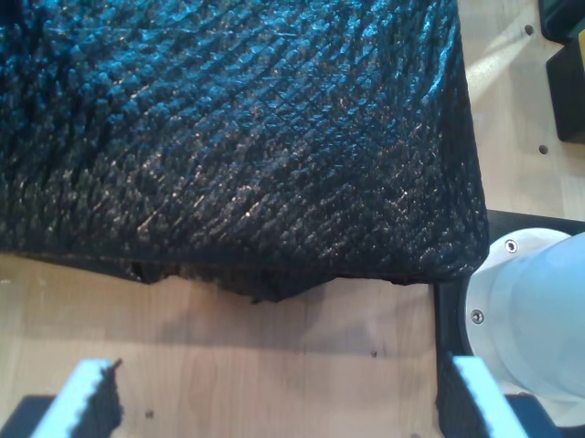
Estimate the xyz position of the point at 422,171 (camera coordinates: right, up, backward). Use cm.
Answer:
(5.9, 2.4, -25.4)

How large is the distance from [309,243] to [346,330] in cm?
11.5

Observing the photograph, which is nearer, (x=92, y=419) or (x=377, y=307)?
(x=92, y=419)

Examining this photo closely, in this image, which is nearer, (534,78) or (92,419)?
(92,419)

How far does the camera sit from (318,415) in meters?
0.314

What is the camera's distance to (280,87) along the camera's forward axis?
24.5cm

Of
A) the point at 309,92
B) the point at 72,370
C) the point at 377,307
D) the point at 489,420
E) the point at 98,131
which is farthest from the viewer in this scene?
the point at 377,307

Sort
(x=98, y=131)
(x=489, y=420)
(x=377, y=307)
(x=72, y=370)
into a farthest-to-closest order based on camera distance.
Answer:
1. (x=377, y=307)
2. (x=72, y=370)
3. (x=98, y=131)
4. (x=489, y=420)

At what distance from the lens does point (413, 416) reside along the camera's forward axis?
327 millimetres

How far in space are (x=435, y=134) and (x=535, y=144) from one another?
0.171 metres

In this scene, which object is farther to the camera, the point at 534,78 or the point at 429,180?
the point at 534,78

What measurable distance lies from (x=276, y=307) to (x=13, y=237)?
153 millimetres

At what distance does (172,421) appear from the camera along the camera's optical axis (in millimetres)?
296

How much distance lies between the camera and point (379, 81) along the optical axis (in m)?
0.260

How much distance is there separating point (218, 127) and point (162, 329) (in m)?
0.130

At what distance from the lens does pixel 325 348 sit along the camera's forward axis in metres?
0.325

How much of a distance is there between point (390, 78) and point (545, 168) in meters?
0.188

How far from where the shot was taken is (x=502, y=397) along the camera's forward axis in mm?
109

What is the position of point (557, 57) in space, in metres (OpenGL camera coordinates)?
(0.191, 0.120, -0.407)

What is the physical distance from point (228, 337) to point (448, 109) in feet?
0.554

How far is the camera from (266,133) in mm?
237

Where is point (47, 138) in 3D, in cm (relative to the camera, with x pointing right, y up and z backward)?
(-9.5, 3.3, -21.8)

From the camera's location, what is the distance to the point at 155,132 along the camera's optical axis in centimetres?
22.5
